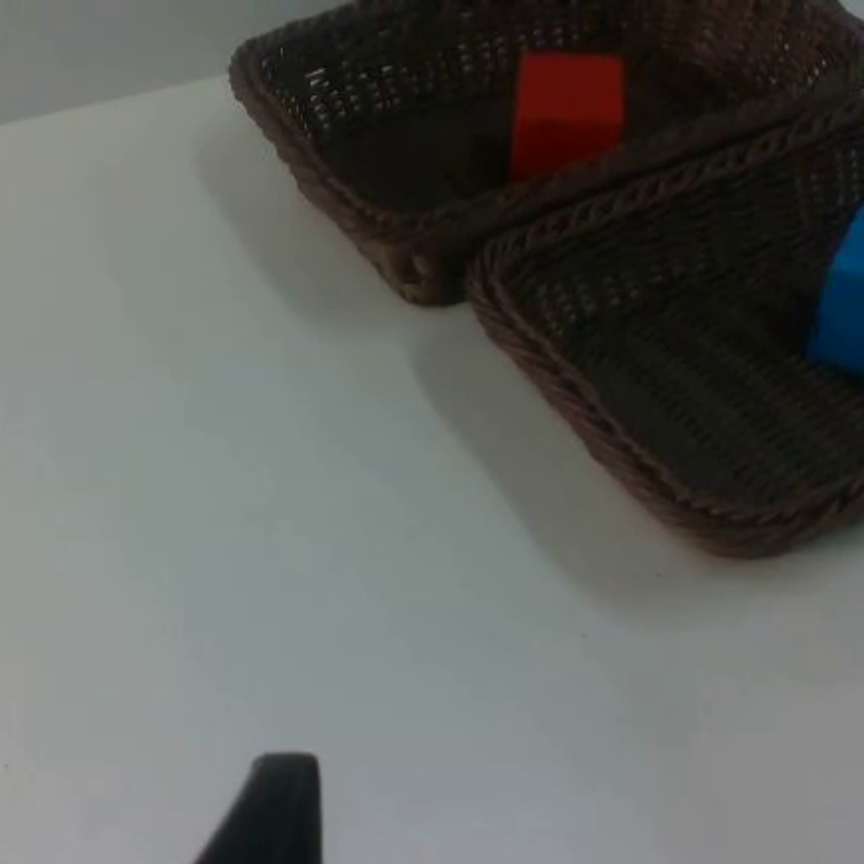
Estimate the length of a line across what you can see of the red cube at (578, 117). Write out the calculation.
True span ~ 5.0 cm
Endpoints: (516, 117), (624, 117)
Apparent span = 624 - 516 = 108 px
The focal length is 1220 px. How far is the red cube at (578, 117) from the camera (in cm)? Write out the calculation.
Distance from the camera = focal length * true span / apparent span = 1220 * 5.0 / 108 = 56.5 cm
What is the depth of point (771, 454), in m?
0.501
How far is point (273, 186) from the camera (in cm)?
67.3
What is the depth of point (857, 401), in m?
0.517
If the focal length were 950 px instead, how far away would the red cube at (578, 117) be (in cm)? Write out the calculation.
Distance from the camera = focal length * true span / apparent span = 950 * 5.0 / 108 = 44.0 cm
